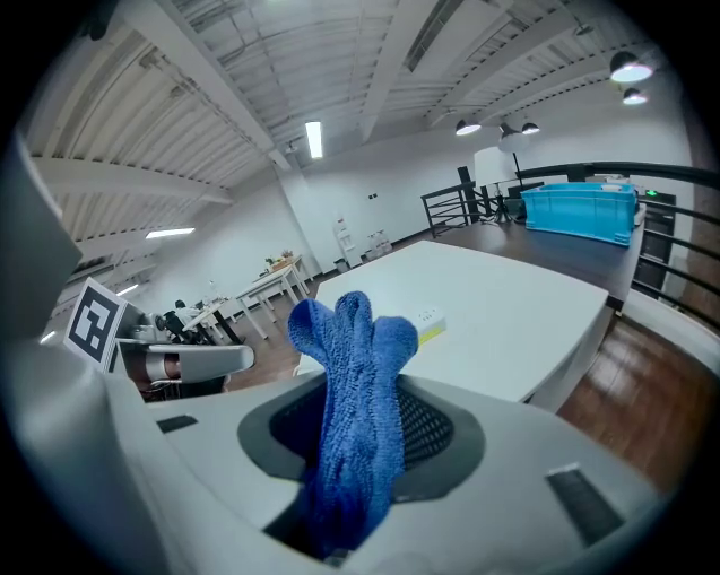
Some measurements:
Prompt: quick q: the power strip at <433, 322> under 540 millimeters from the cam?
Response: Yes.

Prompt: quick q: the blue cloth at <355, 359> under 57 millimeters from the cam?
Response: No.

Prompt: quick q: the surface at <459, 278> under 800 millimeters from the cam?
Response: Yes.

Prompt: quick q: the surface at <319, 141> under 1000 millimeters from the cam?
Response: No.

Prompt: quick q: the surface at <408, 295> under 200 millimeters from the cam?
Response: No.

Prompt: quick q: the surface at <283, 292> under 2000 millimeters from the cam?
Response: No.

